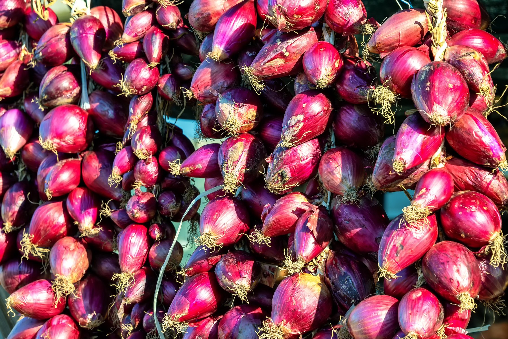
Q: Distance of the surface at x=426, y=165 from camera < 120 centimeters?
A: Yes.
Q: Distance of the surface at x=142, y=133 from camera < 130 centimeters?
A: Yes.
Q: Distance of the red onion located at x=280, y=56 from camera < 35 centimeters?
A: No.
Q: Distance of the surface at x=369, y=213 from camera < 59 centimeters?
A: No.
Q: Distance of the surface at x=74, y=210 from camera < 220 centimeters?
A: Yes.
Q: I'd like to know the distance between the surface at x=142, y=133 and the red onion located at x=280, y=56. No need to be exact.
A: Best guess: 0.27 meters.
